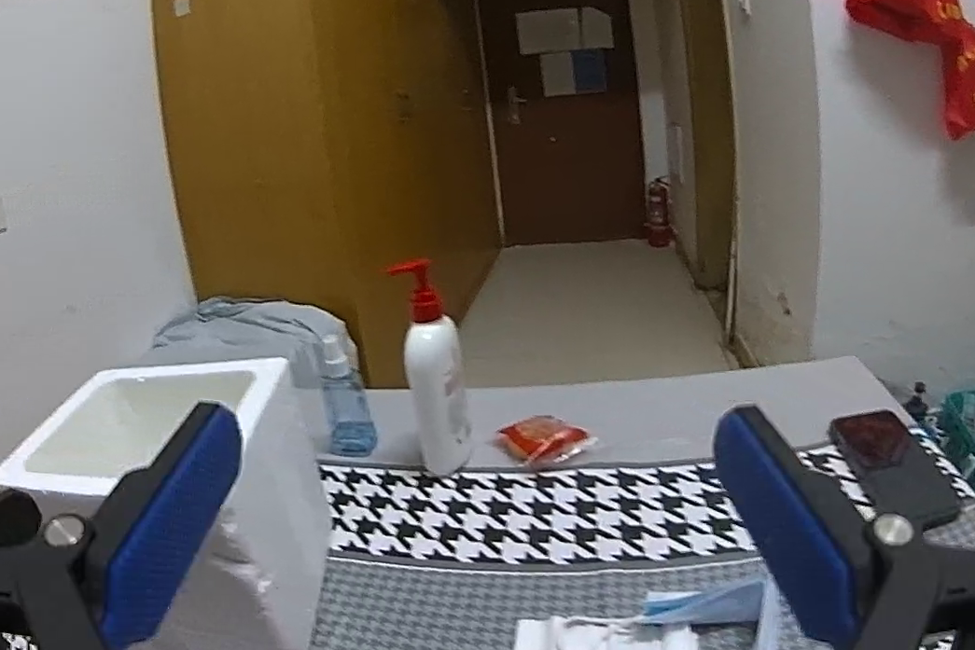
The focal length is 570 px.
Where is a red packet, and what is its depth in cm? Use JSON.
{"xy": [542, 435], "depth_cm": 50.4}
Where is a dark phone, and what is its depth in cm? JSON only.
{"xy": [890, 463], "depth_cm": 36.8}
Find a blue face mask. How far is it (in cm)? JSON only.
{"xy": [717, 617], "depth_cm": 28.1}
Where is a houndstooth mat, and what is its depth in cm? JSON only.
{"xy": [522, 511], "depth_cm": 43.8}
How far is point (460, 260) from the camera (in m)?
2.920
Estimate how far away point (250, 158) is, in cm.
157.8
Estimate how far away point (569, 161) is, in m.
3.917
